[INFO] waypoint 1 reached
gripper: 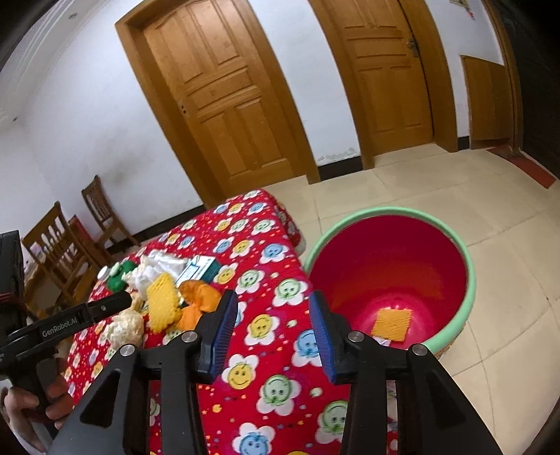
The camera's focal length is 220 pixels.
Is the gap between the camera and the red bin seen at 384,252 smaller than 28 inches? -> Yes.
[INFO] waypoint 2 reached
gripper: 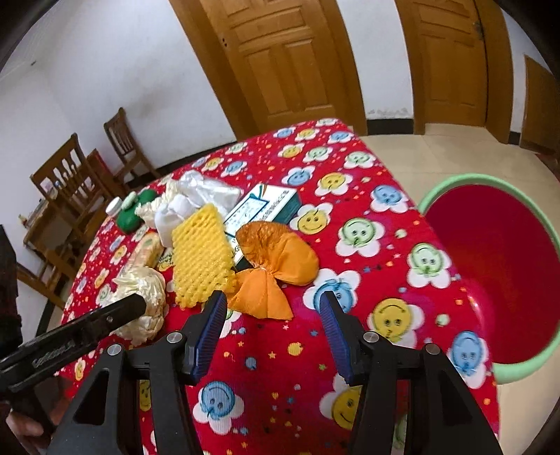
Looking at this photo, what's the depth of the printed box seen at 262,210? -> Roughly 7.3 inches.
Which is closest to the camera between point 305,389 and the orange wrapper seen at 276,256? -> Point 305,389.
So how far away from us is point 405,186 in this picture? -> Roughly 36.0 inches.
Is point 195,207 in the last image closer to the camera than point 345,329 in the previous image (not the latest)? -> No.
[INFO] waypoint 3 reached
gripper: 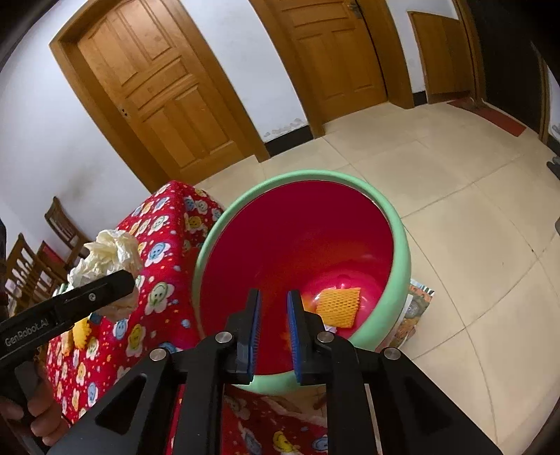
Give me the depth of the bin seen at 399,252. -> Roughly 5.3 inches.
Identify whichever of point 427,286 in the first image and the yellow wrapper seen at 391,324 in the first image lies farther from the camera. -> The yellow wrapper seen at 391,324 in the first image.
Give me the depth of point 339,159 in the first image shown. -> Roughly 58.3 inches.
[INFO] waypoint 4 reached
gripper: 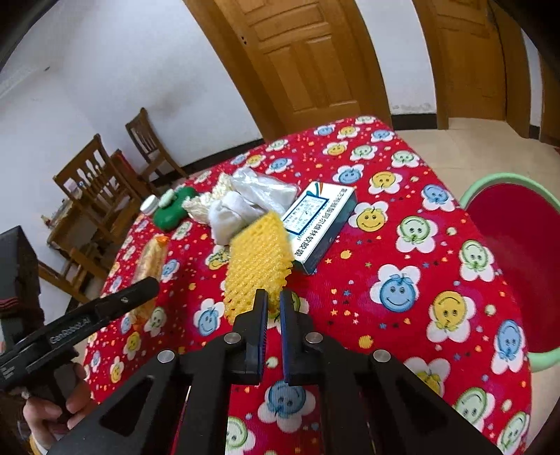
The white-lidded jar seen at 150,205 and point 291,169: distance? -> Roughly 10.5 inches.
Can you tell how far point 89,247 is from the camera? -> Roughly 45.9 inches.
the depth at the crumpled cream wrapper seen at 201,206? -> Roughly 9.5 inches.
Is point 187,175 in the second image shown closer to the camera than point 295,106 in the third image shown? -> Yes.
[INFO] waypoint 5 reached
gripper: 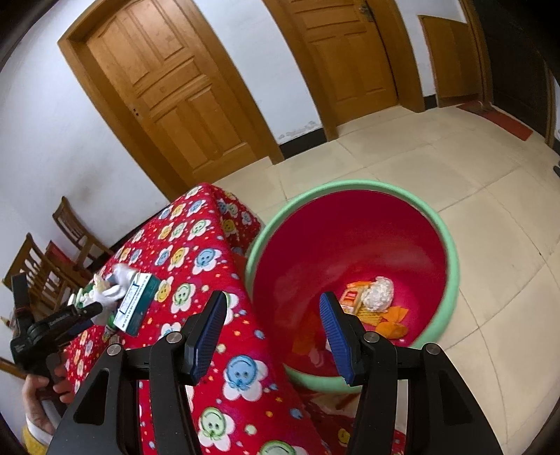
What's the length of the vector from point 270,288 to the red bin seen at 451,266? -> Roughly 9.0 inches.
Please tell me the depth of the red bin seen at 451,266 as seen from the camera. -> Roughly 5.3 inches.
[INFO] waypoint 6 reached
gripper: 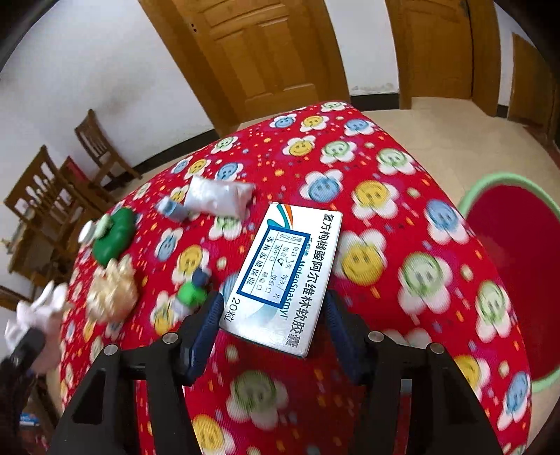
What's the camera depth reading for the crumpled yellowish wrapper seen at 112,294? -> Roughly 5.8 inches.
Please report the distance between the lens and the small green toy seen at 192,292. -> Roughly 5.6 inches.
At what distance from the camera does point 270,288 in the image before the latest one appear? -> Roughly 11.8 inches.
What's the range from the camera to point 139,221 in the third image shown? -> Roughly 13.8 inches.
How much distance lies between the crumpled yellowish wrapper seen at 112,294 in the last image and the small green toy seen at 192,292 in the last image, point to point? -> Roughly 3.4 inches.
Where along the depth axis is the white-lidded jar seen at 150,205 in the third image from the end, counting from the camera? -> Roughly 13.9 inches.
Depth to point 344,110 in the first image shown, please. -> Roughly 48.6 inches.
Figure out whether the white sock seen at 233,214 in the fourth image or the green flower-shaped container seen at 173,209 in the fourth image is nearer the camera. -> The white sock.
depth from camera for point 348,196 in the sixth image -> Roughly 6.3 inches.
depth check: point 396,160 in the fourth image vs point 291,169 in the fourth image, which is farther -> Point 291,169 in the fourth image.
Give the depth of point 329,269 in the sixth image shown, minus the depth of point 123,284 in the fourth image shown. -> -7.2 inches.
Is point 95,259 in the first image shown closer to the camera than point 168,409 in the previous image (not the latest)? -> No.
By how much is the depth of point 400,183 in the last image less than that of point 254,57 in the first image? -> 39.8 inches.
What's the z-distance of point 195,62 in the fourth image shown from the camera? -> Roughly 43.4 inches.
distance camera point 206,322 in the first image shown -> Roughly 3.4 inches.
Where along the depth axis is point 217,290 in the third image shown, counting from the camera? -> Roughly 10.9 inches.
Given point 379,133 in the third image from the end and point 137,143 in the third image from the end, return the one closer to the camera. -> Point 379,133 in the third image from the end.
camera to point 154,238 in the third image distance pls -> Roughly 10.3 inches.
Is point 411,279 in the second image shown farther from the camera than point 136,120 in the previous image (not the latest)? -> No.
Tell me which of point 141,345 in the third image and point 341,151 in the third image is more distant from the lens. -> Point 341,151 in the third image.
